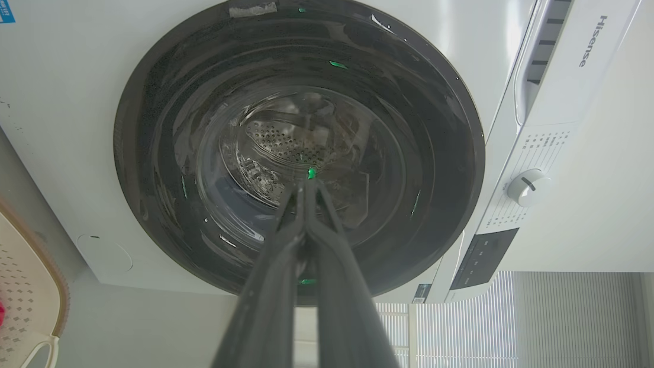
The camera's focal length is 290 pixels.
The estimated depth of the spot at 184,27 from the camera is three hundred six millimetres.
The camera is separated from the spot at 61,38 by three hundred twenty-five millimetres.
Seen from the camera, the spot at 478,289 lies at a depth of six hundred forty-four millimetres.
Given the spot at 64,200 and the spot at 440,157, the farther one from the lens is the spot at 64,200.
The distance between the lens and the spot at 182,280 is five hundred sixty-eight millimetres.
